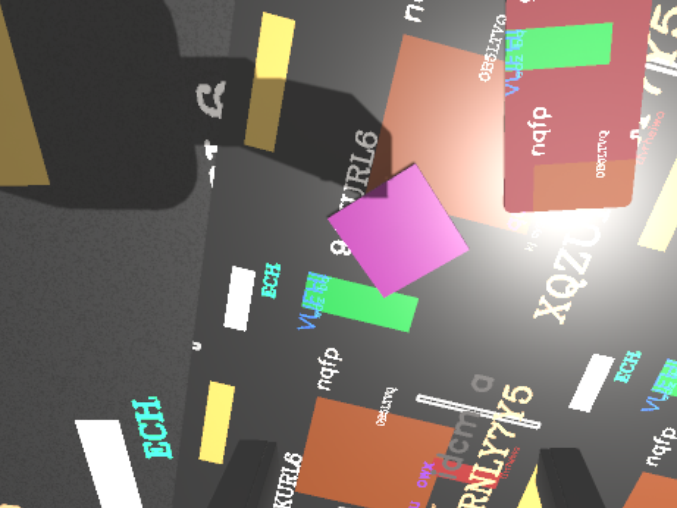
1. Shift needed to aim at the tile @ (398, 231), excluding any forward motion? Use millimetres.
5 mm to the left, 5 mm up
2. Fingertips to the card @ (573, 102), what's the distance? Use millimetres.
160 mm
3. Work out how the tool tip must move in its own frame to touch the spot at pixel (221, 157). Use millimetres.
82 mm to the left, 36 mm up, 134 mm forward
